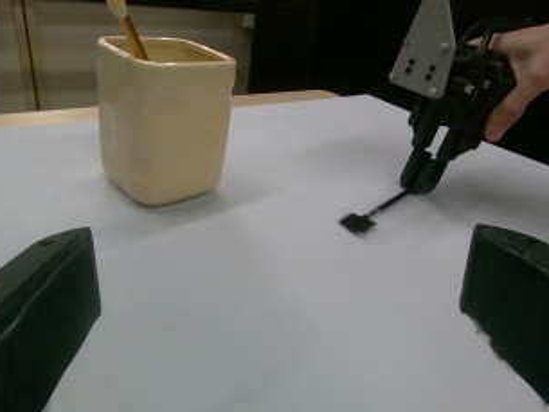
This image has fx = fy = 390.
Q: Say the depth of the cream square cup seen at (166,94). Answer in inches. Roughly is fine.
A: 10 in
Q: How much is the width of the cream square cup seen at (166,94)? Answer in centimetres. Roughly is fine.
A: 10 cm
